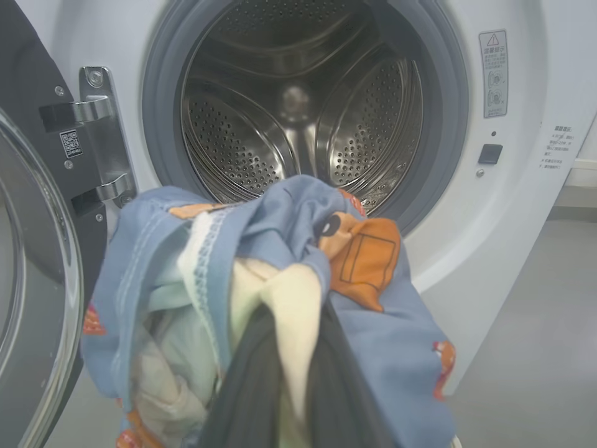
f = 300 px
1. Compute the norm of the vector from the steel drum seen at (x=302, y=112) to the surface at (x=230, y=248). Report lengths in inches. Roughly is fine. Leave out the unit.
24
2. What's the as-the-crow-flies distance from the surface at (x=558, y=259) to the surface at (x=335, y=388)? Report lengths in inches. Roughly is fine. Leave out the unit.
51
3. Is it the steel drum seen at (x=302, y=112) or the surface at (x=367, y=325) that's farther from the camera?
steel drum seen at (x=302, y=112)
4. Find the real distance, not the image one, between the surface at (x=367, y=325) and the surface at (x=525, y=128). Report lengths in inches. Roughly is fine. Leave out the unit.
14
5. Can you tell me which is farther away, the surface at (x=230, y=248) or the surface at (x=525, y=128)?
surface at (x=525, y=128)
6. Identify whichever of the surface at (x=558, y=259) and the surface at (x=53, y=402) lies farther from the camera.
surface at (x=558, y=259)
